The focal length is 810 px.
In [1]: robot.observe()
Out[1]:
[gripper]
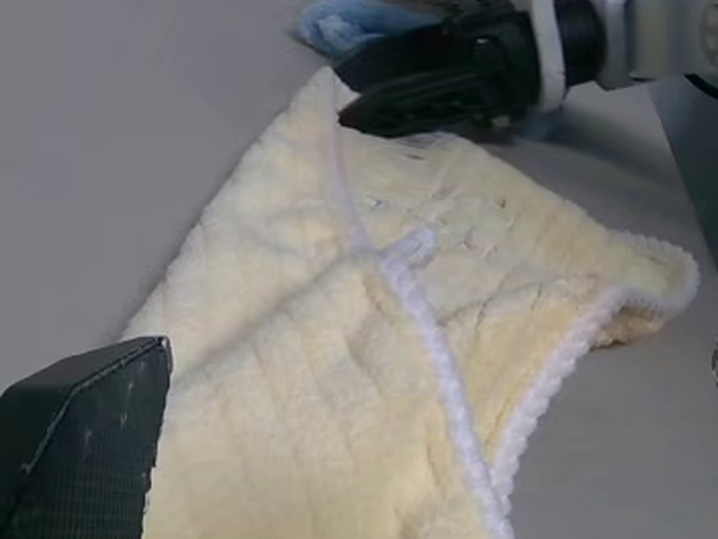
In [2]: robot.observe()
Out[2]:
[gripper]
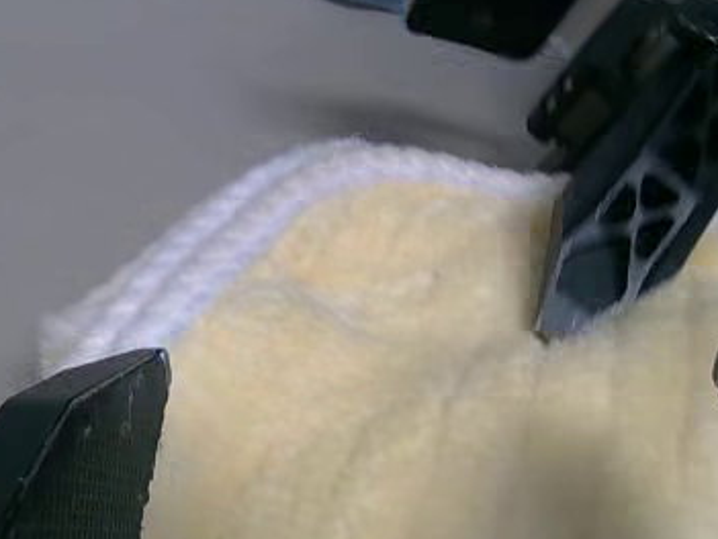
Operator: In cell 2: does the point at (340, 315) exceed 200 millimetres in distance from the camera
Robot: nope
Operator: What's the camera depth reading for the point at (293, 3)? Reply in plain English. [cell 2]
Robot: The depth is 379 millimetres.
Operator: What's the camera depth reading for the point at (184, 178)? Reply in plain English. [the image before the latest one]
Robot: That's 316 millimetres.
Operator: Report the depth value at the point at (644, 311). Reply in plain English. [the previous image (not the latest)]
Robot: The camera is 318 millimetres from the point at (644, 311).
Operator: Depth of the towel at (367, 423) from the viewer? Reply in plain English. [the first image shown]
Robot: Roughly 204 millimetres from the viewpoint.
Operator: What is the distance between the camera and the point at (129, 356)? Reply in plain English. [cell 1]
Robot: 92 millimetres from the camera.
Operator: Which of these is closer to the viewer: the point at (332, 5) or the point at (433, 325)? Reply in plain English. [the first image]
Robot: Pretty sure it's the point at (433, 325).
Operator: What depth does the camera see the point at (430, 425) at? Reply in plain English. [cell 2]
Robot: Around 125 millimetres.
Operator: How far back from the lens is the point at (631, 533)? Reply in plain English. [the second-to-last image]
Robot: Approximately 225 millimetres.
